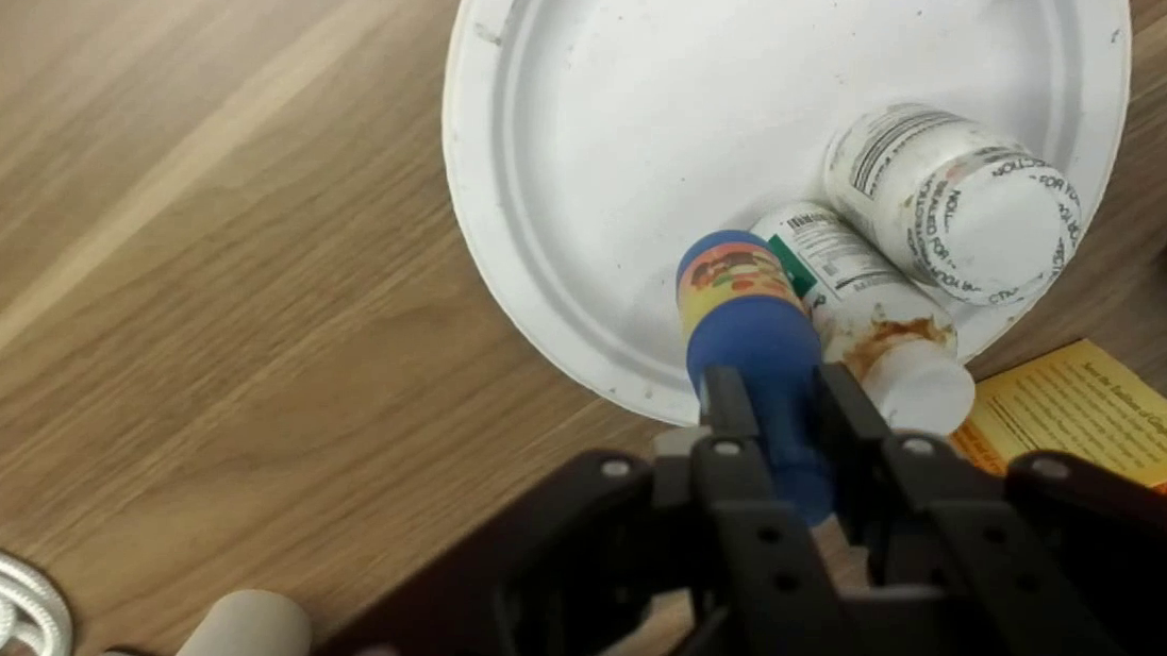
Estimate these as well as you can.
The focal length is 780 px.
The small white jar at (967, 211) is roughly 0.042 meters across.
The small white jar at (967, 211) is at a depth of 0.190 meters.
